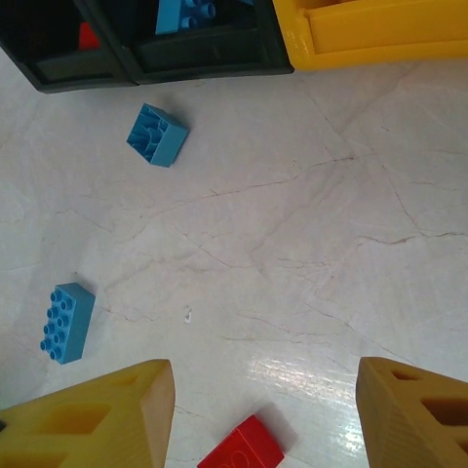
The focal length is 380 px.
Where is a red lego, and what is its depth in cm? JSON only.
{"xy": [250, 448], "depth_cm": 22.6}
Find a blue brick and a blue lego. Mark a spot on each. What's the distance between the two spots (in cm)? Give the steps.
Blue brick: at (178, 15), depth ≈ 23.7 cm
Blue lego: at (70, 311), depth ≈ 32.3 cm
Offset across the image ≈ 23.0 cm
Depth offset = 32.3 - 23.7 = 8.6 cm
Total distance = sqrt(offset across the image^2 + depth offset^2) = sqrt(23.0^2 + 8.6^2) = 24.6 cm
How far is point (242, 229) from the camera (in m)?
0.26
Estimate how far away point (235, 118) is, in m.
0.26
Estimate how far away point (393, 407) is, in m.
0.07
